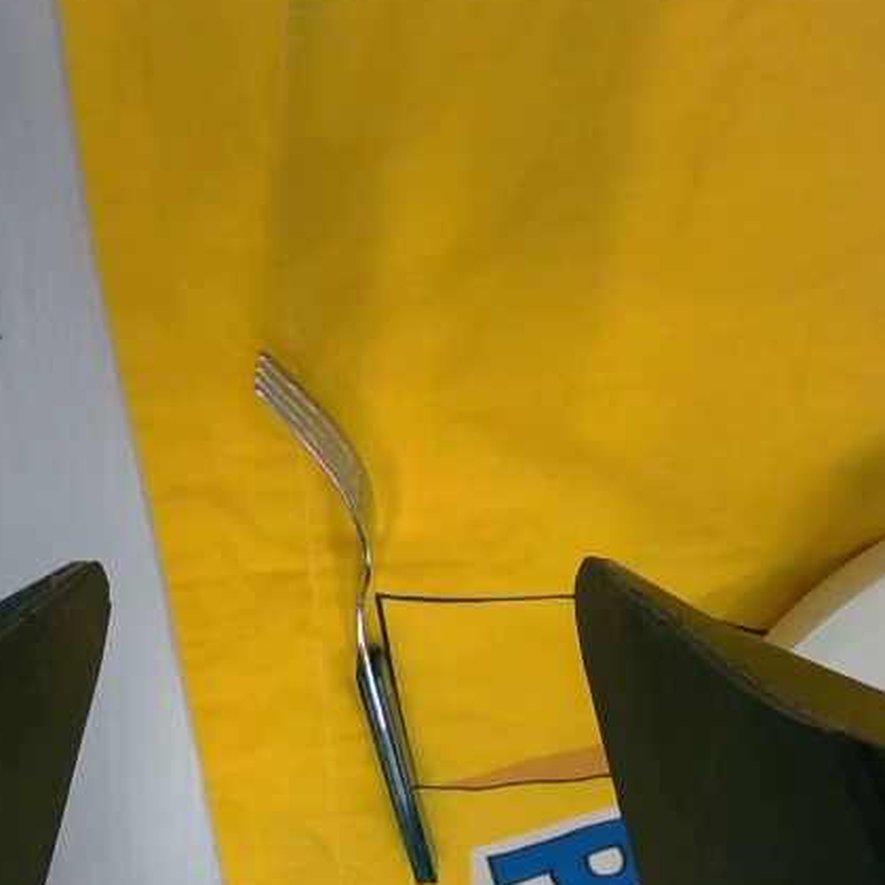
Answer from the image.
Q1. Would you say the fork at (296,409) is less than 3 cm from the gripper's fingertips?
A1. no

Q2. Left or right of the gripper: the yellow cloth at (620,251)?
A2. The yellow cloth at (620,251)? right.

Q3. Does the TCP fall short of the yellow cloth at (620,251) after 10 cm along its heading?
A3. no

